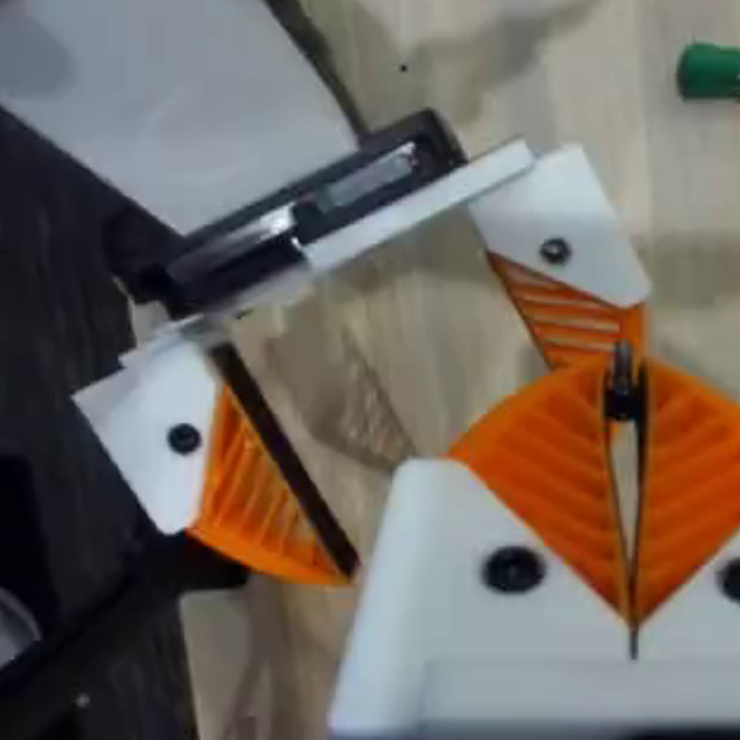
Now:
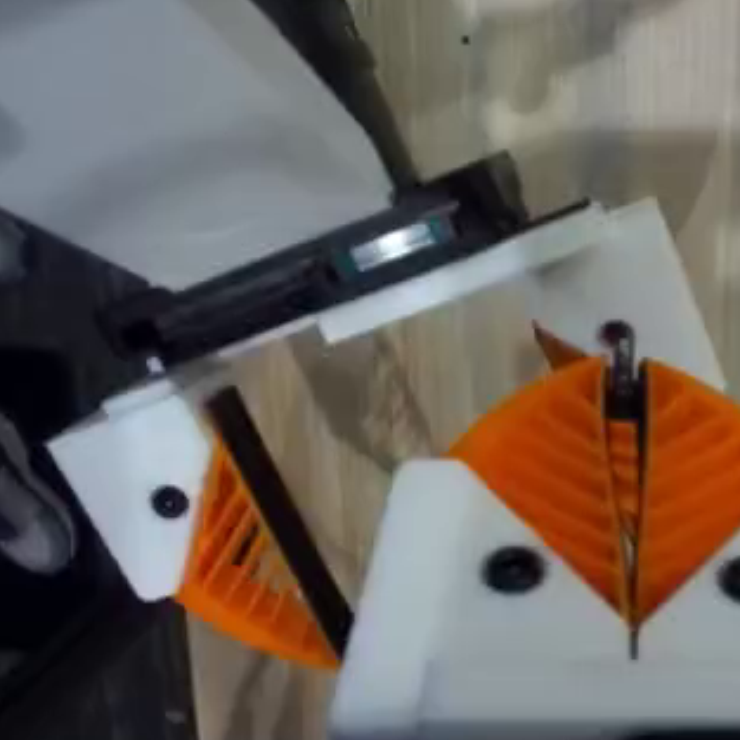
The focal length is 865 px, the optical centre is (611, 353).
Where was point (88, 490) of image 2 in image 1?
[110, 431]
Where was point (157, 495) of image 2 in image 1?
[173, 433]
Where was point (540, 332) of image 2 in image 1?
[489, 256]
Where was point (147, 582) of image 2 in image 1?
[166, 516]
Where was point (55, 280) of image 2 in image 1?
[11, 384]
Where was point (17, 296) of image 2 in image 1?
out of view
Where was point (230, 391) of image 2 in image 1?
[230, 346]
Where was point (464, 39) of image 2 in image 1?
[402, 67]
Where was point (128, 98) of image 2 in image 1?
[152, 38]
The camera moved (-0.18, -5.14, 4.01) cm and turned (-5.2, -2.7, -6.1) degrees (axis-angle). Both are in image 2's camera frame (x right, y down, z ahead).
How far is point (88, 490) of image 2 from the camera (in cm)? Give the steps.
Match in image 1: (110, 431)
Lens distortion: small
Without the rotation = (110, 431) rotated by (5.2, 2.7, 6.1) degrees = (162, 301)
Shift in y = 301 - 490 = -189 px
Pixels from centre = 301 - 353 = -52 px
Depth = (focal length * move down - pixels from centre * move ahead) / shift = (865 * (-5.14) - (-52) * 4.01) / (-189) = (-4446.1 - (-208.52)) / (-189) = -4237.58 / (-189) = 22.4 cm
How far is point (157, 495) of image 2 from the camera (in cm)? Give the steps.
Match in image 1: (173, 433)
Lens distortion: small
Without the rotation = (173, 433) rotated by (5.2, 2.7, 6.1) degrees = (222, 310)
Shift in y = 310 - 495 = -185 px
Pixels from centre = 310 - 353 = -43 px
Depth = (focal length * move down - pixels from centre * move ahead) / shift = (865 * (-5.14) - (-43) * 4.01) / (-185) = (-4446.1 - (-172.43)) / (-185) = -4273.67 / (-185) = 23.1 cm
